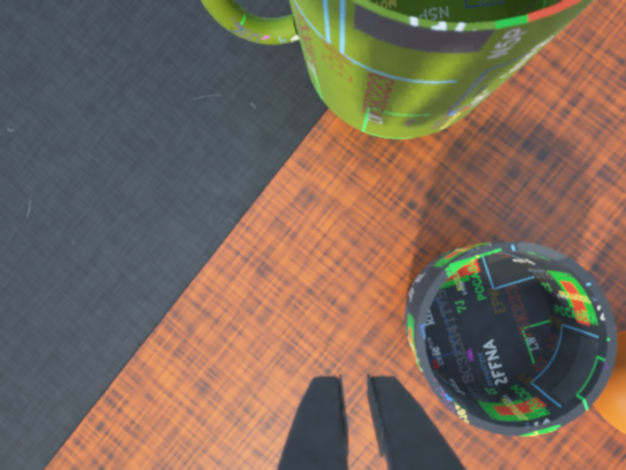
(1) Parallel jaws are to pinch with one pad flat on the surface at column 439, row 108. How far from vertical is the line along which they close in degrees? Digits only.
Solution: 89
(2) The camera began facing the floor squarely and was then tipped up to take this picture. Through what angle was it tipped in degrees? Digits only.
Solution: 4
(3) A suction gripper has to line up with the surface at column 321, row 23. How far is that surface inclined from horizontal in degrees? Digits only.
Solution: 89
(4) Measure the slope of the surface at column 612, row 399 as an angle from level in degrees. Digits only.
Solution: 66
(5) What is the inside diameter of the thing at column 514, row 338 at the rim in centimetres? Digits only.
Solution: 6.5
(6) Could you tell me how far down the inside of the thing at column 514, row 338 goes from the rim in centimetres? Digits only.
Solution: 3.4
